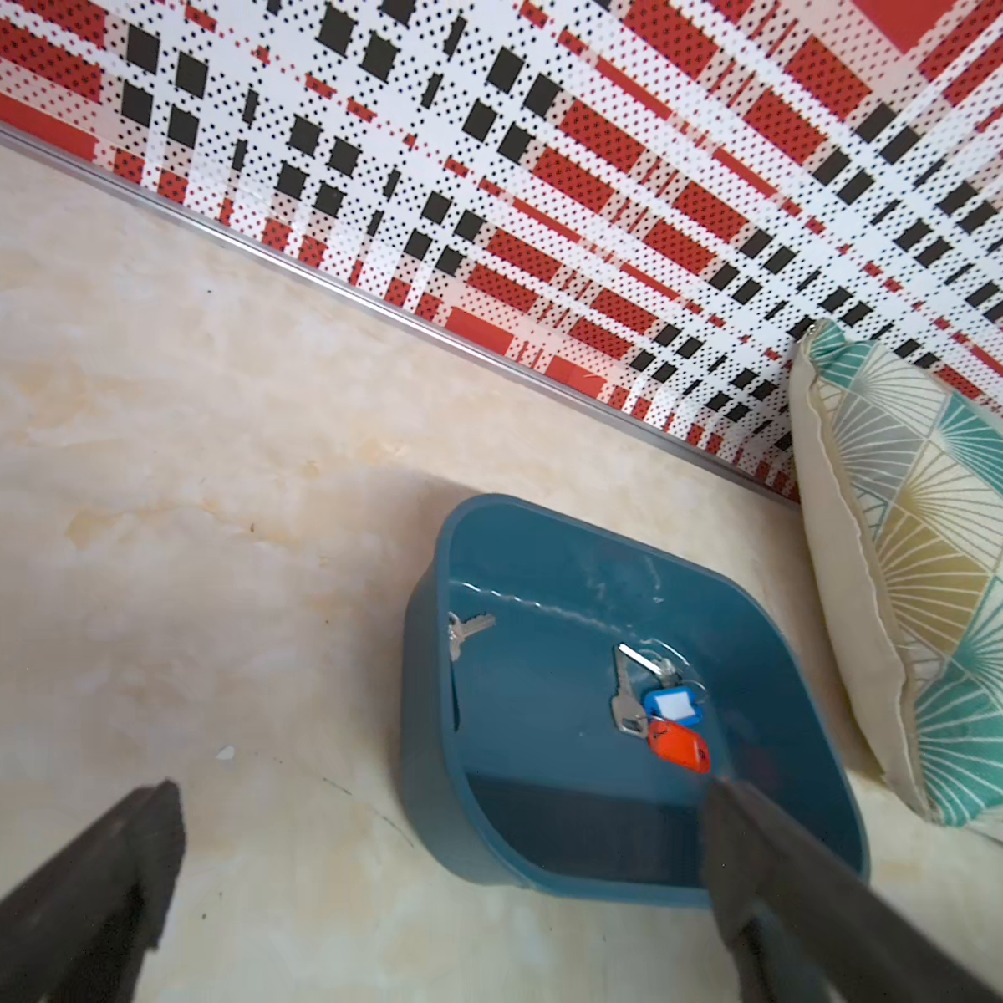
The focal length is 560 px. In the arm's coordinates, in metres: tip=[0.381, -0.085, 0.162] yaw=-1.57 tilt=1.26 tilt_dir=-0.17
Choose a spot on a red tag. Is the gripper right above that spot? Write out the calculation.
Red tag: at (676, 743)
Going straight down, the gripper lands at: (229, 938)
Error right in the picture ≈ 0.240 m
Error up in the picture ≈ 0.102 m
Picture right, in the arm's axes = (cos(yaw), sin(yaw)) = (cos(-1.57), sin(-1.57)) = (0.001, -1.000)
Picture up, in the arm's axes = (-sin(yaw), cos(yaw)) = (1.000, 0.001)
Move = error right * picture right + error up * picture up = 0.240 * (0.001, -1.000) + 0.102 * (1.000, 0.001) = (0.102, -0.240) m
New position = tip + move = (0.381, -0.085) + (0.102, -0.240) = (0.483, -0.325) m
Length of the move = sqrt(0.102^2 + (-0.240)^2) = 0.261 m
Lined up (within 0.02 m)? 0.261 >= 0.02, so no
